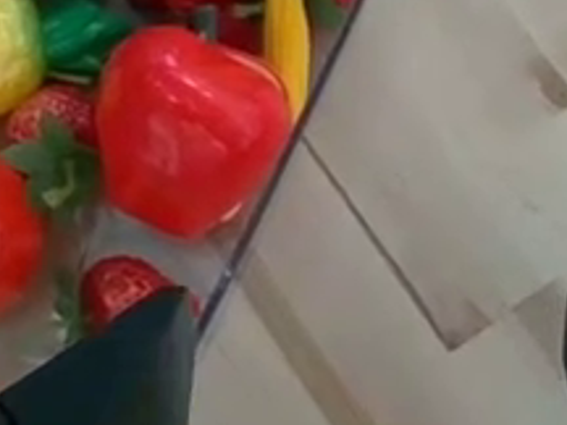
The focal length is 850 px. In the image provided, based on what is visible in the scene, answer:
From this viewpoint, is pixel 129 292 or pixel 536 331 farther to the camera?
pixel 536 331

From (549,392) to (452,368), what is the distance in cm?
3.2

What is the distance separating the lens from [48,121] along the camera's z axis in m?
0.252

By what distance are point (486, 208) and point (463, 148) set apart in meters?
0.022

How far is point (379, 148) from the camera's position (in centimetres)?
28.6

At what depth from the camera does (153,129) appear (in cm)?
23.2

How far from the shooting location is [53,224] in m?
0.268

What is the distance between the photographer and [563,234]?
0.279 meters

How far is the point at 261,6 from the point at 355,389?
0.123m

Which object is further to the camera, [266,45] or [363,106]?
[363,106]

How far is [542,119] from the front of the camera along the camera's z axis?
0.941ft

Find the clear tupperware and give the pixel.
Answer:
(190, 124)

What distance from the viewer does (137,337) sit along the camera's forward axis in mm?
90

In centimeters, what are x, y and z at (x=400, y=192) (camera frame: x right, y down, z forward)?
(3.9, -0.7, 28.3)

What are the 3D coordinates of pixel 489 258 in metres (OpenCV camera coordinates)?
(0.068, 0.015, 0.278)

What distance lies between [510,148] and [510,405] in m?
0.084

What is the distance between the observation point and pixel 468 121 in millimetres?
287

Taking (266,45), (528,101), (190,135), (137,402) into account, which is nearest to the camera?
(137,402)
